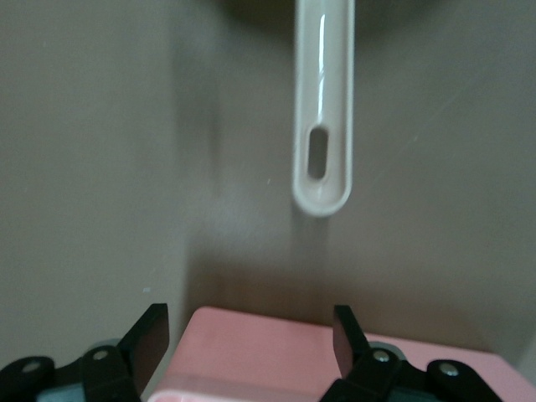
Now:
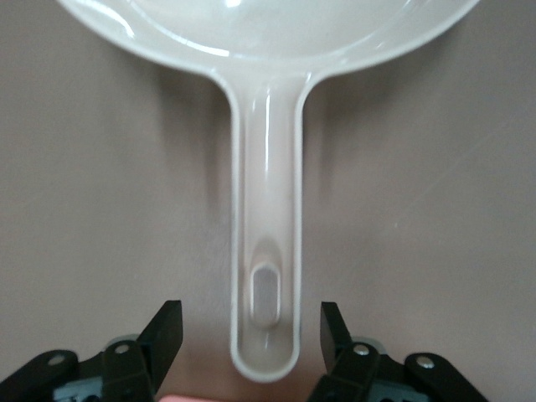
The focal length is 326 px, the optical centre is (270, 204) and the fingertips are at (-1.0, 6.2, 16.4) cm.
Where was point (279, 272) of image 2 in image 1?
[330, 133]
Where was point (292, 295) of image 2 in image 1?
[343, 150]
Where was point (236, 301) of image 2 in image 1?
[299, 149]
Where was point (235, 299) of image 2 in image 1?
[298, 148]
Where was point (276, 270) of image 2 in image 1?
[328, 130]
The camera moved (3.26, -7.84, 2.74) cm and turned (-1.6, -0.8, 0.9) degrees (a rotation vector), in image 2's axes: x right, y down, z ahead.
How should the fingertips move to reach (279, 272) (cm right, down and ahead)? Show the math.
In image 1: (330, 133)
Lens distortion: small
With the camera's turn undone = (330, 133) rotated by (1.6, 0.8, -0.9) degrees = (334, 122)
Disparity in y = 122 - 272 = -150 px
Pixels from centre = 122 - 204 = -82 px
Depth = (focal length * move down - pixels from centre * move ahead) / disparity = (326 * (-7.84) - (-82) * 2.74) / (-150) = (-2555.84 - (-224.68)) / (-150) = -2331.16 / (-150) = 15.5 cm
Right of the camera = (x - centre x) * depth / focal length = (279 - 270) * 15.5 / 326 = 0.4 cm
Down from the camera = (y - centre y) * depth / focal length = (272 - 204) * 15.5 / 326 = 3.2 cm
From the fingertips = (right, down, depth) - fingertips = (0.4, 3.2, 15.5) - (-1.0, 6.2, 16.4) = (1.4, -3.0, -0.9) cm
Would closing now pinch that exact spot? no
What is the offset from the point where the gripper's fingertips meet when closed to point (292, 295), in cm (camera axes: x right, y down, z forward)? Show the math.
In image 1: (343, 150)
Lens distortion: small
With the camera's turn undone = (343, 150) rotated by (1.6, 0.8, -0.9) degrees = (347, 139)
Disparity in y = 139 - 295 = -156 px
Pixels from centre = 139 - 204 = -65 px
Depth = (focal length * move down - pixels from centre * move ahead) / disparity = (326 * (-7.84) - (-65) * 2.74) / (-156) = (-2555.84 - (-178.1)) / (-156) = -2377.74 / (-156) = 15.2 cm
Right of the camera = (x - centre x) * depth / focal length = (292 - 270) * 15.2 / 326 = 1.0 cm
Down from the camera = (y - centre y) * depth / focal length = (295 - 204) * 15.2 / 326 = 4.2 cm
From the fingertips = (right, down, depth) - fingertips = (1.0, 4.2, 15.2) - (-1.0, 6.2, 16.4) = (2.0, -2.0, -1.2) cm
Would closing now pinch that exact spot? no
